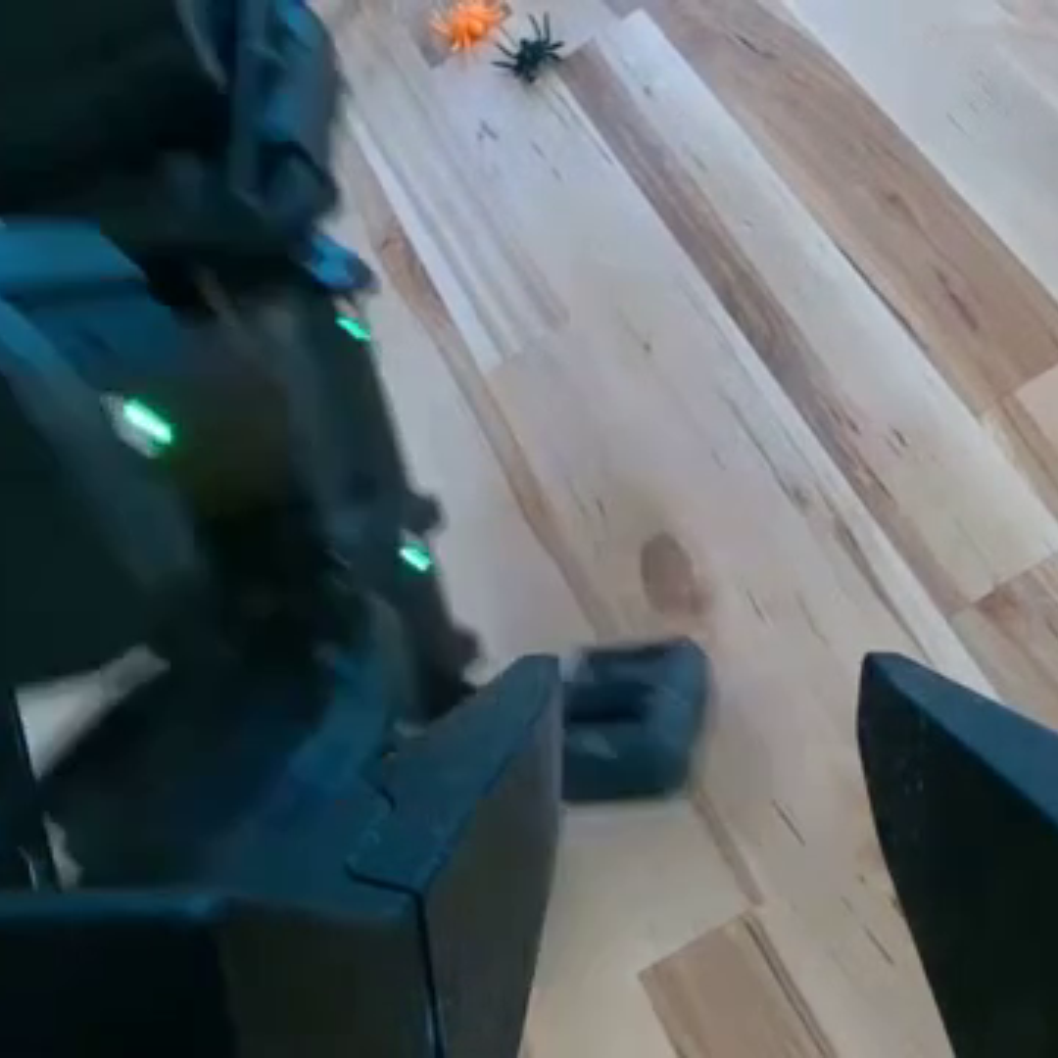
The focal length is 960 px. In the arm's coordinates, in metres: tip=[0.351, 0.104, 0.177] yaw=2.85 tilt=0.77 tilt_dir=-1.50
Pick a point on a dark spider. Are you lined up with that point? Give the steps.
Dark spider: at (536, 48)
Going straight down, the gripper lands at: (881, 800)
Error right in the picture: about -0.116 m
Error up in the picture: about 0.310 m
Picture right, in the arm's axes = (cos(yaw), sin(yaw)) = (cos(2.85), sin(2.85)) = (-0.958, 0.287)
Picture up, in the arm's axes = (-sin(yaw), cos(yaw)) = (-0.287, -0.958)
Move = error right * picture right + error up * picture up = -0.116 * (-0.958, 0.287) + 0.310 * (-0.287, -0.958) = (0.022, -0.330) m
Goal = tip + move = (0.351, 0.104) + (0.022, -0.330) = (0.373, -0.226) m
Length of the move = sqrt(0.022^2 + (-0.330)^2) = 0.331 m
Lined up (within 0.02 m)? 0.331 >= 0.02, so no
